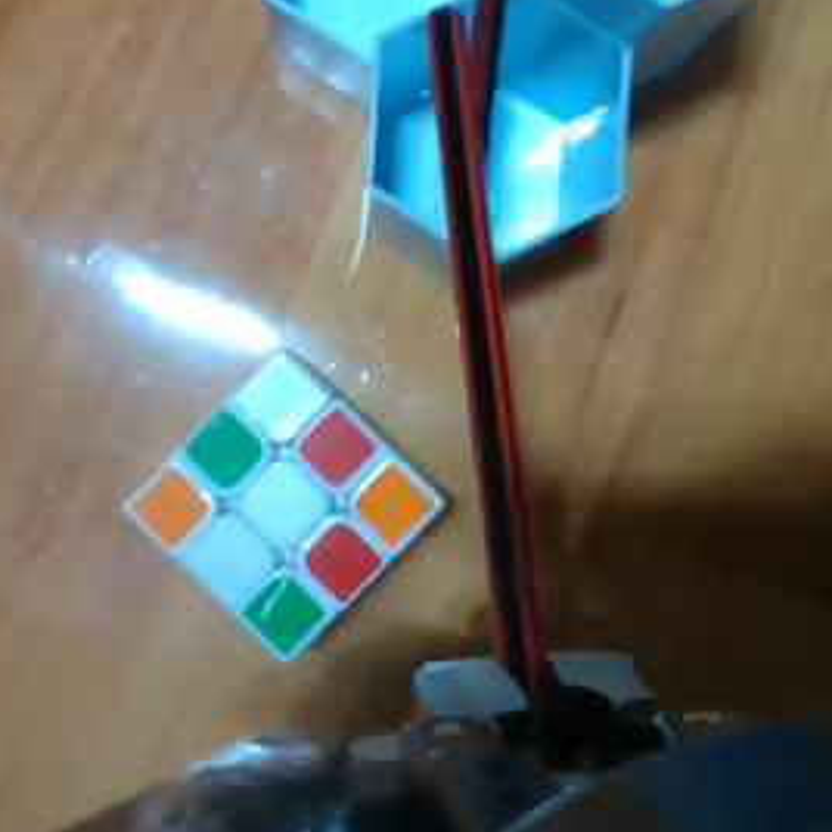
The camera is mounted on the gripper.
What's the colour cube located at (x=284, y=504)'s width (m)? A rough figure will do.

0.05 metres.

